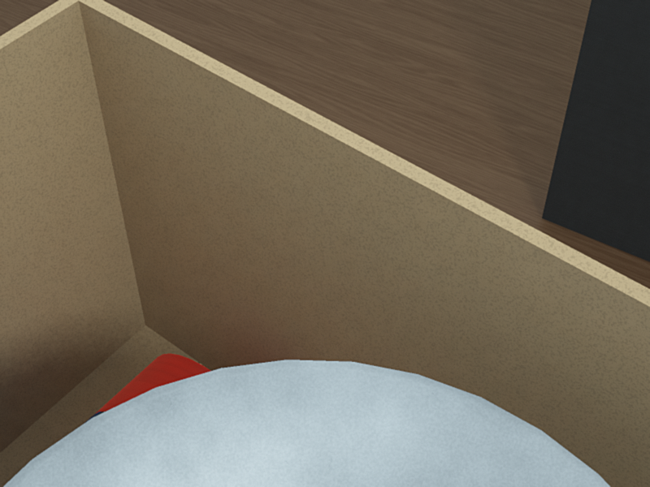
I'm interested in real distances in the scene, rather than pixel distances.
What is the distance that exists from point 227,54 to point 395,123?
1.349 feet

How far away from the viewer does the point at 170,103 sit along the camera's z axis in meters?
0.429

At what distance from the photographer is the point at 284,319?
47.8 centimetres

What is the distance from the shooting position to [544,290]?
1.144 ft

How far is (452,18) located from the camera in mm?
2323

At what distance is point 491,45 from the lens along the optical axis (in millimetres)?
2257

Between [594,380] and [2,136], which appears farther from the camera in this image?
[2,136]

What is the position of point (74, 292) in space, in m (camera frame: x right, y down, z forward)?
(-0.124, 0.024, 0.520)

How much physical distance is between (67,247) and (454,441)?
23.7 centimetres

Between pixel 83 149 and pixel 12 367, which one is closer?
pixel 83 149

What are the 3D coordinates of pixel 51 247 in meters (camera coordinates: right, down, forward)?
(-0.127, 0.002, 0.489)

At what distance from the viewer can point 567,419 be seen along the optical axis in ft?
1.261

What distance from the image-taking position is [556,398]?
0.381 meters

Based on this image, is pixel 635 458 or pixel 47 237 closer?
pixel 635 458

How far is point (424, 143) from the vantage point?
2.052m

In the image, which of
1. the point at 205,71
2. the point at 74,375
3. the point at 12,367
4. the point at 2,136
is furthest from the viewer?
the point at 74,375

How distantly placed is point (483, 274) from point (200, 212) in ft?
0.503

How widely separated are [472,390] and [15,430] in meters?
0.251

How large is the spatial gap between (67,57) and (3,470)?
21.9cm

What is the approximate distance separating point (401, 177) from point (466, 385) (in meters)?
0.100

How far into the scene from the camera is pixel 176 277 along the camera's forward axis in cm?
52.5

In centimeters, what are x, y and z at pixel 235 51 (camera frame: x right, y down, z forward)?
(-19.2, -41.0, 224.3)

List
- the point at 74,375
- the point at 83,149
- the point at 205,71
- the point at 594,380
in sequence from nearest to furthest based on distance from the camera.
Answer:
the point at 594,380
the point at 205,71
the point at 83,149
the point at 74,375
